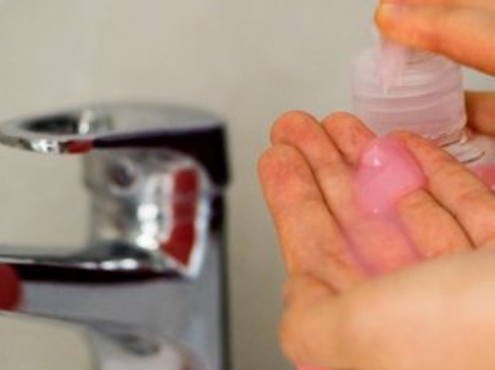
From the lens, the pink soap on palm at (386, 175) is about 64.2 centimetres away.
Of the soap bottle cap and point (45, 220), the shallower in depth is the soap bottle cap.
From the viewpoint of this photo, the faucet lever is 68.6 centimetres away.
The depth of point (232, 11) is 79.9 centimetres.
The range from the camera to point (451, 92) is 66.6 centimetres.
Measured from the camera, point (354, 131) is 65.8 centimetres away.
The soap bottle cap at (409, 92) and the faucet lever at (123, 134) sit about 10.2 centimetres from each other.
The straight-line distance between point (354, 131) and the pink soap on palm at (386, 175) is 2.4 centimetres.
